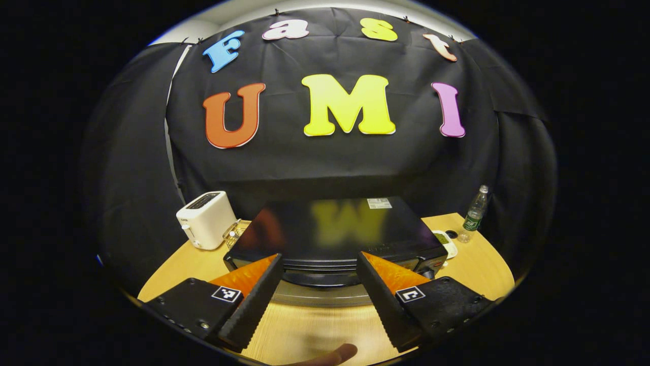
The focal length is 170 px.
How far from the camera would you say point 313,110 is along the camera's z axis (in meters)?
0.514

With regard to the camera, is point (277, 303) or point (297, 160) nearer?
point (277, 303)

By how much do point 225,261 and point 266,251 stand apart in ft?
0.224

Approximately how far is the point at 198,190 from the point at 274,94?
598mm

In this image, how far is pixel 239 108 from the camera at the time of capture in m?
0.509

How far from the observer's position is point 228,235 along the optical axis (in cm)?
37.3

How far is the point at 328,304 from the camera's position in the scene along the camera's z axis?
21.9cm

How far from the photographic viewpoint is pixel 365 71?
0.462m

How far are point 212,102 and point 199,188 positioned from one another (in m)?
0.452

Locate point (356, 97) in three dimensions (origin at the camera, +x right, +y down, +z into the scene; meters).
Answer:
(0.120, -0.361, 0.498)

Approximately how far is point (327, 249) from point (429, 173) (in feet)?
1.841

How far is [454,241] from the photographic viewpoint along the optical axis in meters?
0.358

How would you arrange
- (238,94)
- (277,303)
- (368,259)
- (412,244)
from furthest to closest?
(238,94) > (277,303) > (412,244) > (368,259)

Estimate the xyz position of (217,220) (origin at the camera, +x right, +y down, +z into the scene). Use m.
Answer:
(-0.336, 0.125, 0.423)

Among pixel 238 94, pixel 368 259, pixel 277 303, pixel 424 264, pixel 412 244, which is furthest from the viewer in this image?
pixel 238 94

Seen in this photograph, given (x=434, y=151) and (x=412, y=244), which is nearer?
(x=412, y=244)

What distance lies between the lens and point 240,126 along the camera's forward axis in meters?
0.527

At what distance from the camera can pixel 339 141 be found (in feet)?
1.755

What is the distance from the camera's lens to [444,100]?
0.442 meters

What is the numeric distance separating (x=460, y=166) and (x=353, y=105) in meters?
0.555

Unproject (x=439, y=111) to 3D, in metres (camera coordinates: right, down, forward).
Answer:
(0.472, -0.344, 0.467)

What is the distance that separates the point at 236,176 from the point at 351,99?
538 mm

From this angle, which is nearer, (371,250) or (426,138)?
(371,250)
